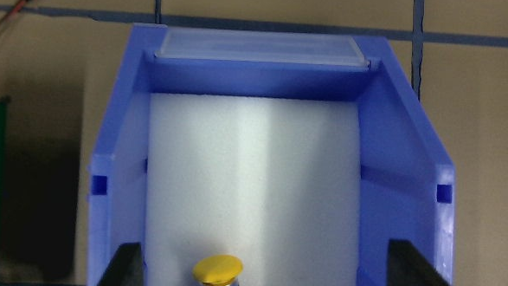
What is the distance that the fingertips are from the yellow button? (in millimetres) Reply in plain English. Distance from the claw tips to the yellow button is estimated at 155 mm.
